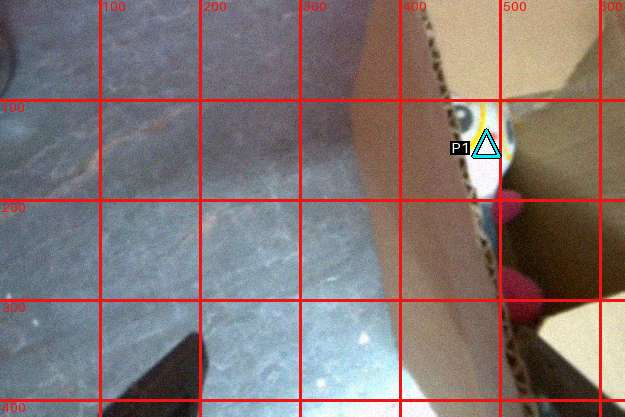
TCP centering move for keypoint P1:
Right by 4in; up by 0in.
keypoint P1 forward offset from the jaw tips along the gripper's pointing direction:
6in.
